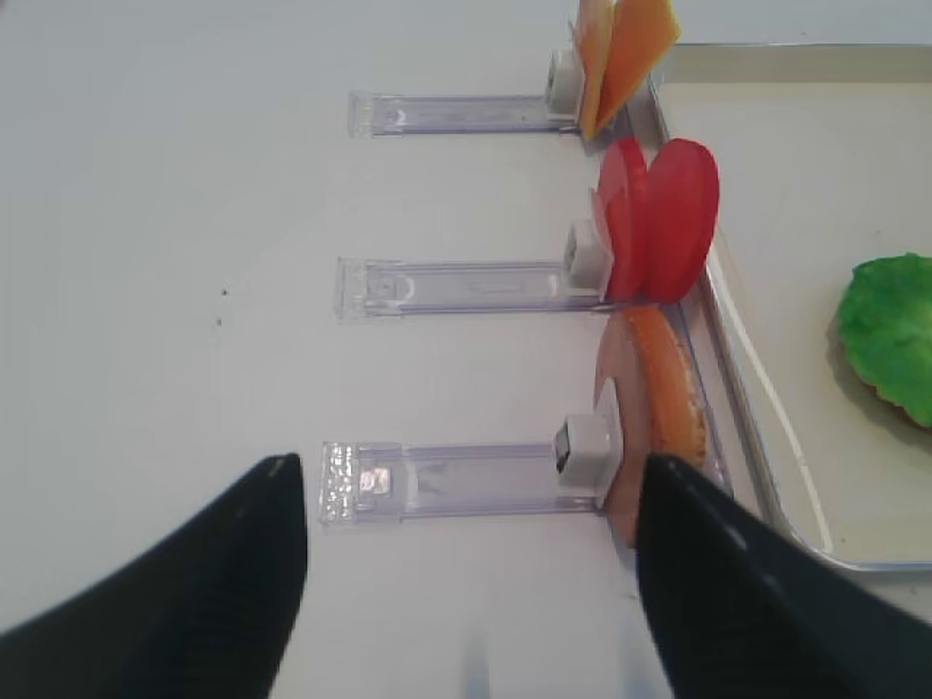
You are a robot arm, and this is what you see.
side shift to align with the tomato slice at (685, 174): 10 centimeters to the right.
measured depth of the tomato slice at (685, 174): 34 centimeters.
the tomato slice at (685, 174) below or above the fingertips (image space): Above.
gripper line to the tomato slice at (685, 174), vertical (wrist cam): 1 centimeter up.
